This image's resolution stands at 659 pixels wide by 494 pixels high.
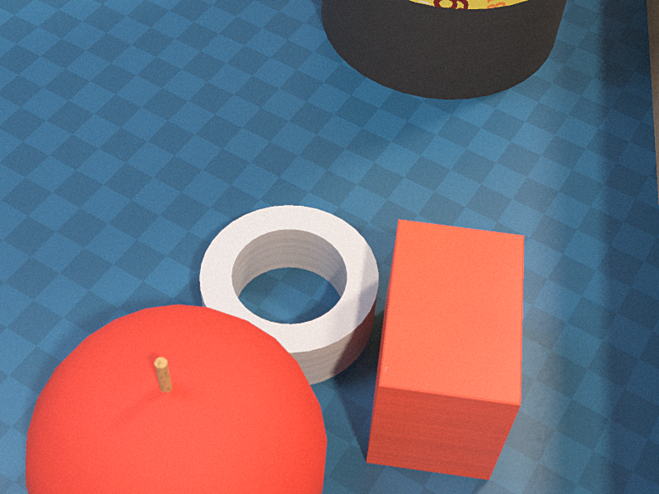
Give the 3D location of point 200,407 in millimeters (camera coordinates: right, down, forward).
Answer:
(-26, 33, 197)

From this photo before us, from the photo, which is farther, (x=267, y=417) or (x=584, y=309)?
(x=584, y=309)

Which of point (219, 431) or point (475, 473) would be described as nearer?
point (219, 431)

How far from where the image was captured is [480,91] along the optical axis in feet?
1.110

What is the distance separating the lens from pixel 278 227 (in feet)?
0.916

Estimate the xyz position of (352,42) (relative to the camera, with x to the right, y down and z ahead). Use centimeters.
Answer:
(0.8, -7.1, 33.8)

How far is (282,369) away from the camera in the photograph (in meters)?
0.214

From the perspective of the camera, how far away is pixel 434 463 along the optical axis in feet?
0.827

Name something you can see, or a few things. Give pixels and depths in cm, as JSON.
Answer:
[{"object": "block", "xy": [449, 350], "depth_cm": 22.9}]

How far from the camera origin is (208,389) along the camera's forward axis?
0.656ft

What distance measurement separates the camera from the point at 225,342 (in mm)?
210

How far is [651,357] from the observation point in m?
0.280

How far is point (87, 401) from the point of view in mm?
200

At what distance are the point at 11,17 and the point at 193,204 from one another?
0.369ft

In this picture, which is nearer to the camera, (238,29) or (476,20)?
(476,20)

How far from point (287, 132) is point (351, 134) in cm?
2.1

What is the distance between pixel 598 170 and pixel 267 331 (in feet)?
0.433

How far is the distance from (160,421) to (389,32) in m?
0.174
